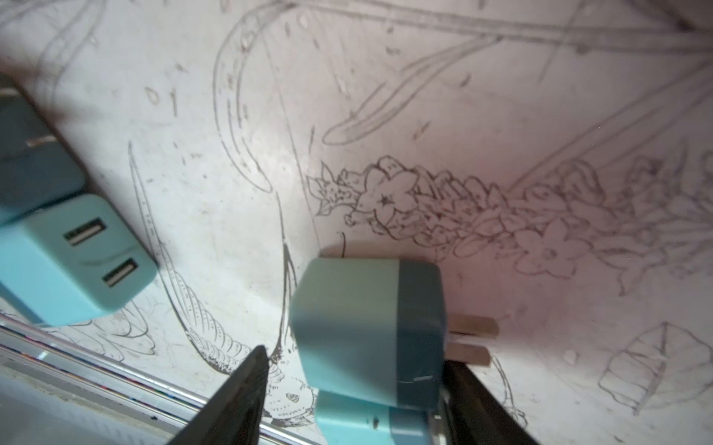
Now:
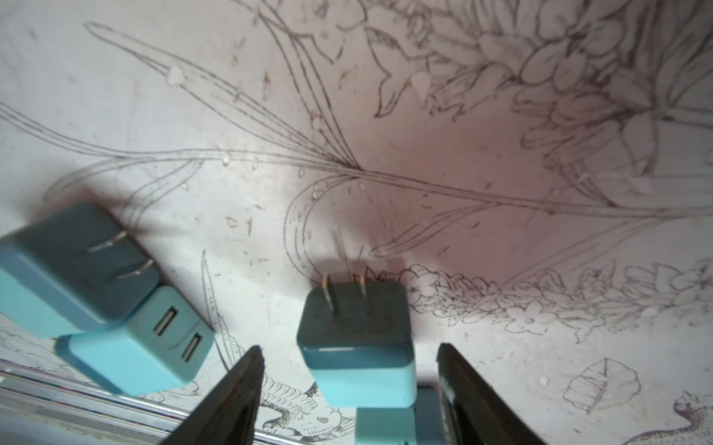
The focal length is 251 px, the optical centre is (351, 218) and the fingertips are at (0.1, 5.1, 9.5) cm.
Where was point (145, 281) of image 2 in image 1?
[60, 177]
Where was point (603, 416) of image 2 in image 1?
[657, 419]
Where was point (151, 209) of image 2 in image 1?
[63, 80]
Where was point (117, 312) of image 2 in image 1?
[10, 199]
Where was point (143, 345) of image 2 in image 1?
[46, 250]
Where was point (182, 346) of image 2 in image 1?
[106, 266]
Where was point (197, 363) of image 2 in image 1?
[126, 293]
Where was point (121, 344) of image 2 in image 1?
[18, 246]
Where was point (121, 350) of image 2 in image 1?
[19, 254]
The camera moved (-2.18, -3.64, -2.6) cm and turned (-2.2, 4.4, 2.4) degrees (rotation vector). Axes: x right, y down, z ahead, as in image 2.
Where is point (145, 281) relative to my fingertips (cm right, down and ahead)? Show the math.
In image 1: (60, 177)
Lens distortion: small
Corrected for the turn = (60, 177) rotated by (2.2, -4.4, -2.4) degrees = (6, 176)
Disparity in x = 6 - 145 = -139 px
Pixels from centre = 6 - 351 = -345 px
Depth = (focal length * move right - pixels from centre * move ahead) / disparity = (251 * (-2.18) - (-345) * (-2.6)) / (-139) = (-547.18 - 897) / (-139) = -1444.18 / (-139) = 10.4 cm
Right of the camera: about -8.6 cm
Down from the camera: about 2.4 cm
From the fingertips = (right, down, depth) - fingertips = (-8.6, 2.4, 10.4) - (0.1, 5.1, 9.5) = (-8.7, -2.7, 0.9) cm
Between the fingers? no
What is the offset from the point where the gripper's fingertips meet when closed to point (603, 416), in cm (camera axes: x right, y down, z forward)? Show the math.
In image 1: (657, 419)
Lens distortion: small, but non-square pixels can throw off triangulation
Depth: about 14.0 cm
Right of the camera: about 14.1 cm
Down from the camera: about 10.4 cm
From the fingertips = (right, down, depth) - fingertips = (14.1, 10.4, 14.0) - (0.1, 5.1, 9.5) = (14.0, 5.3, 4.5) cm
Between the fingers? no
